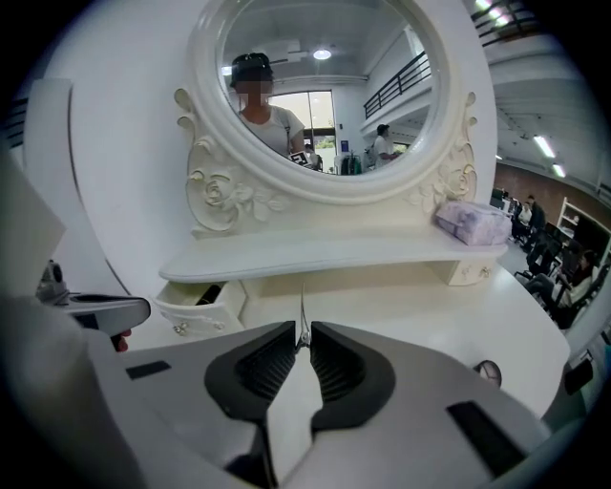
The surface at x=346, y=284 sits 10.6 in from the camera.
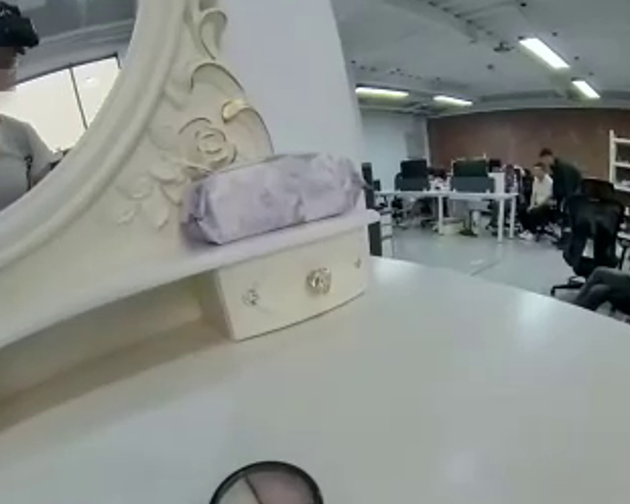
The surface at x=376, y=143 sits 210.1 in from the camera.
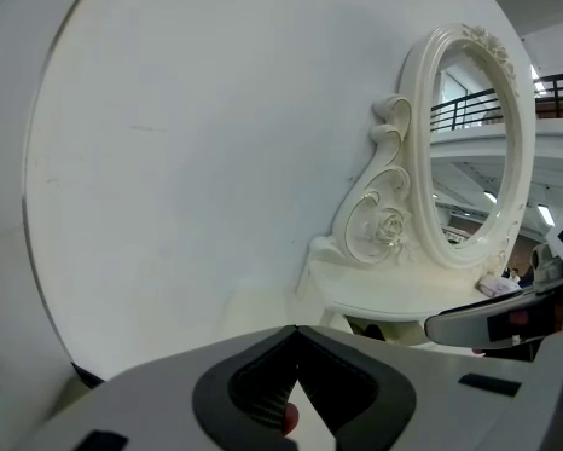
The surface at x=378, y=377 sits 1.9 in from the camera.
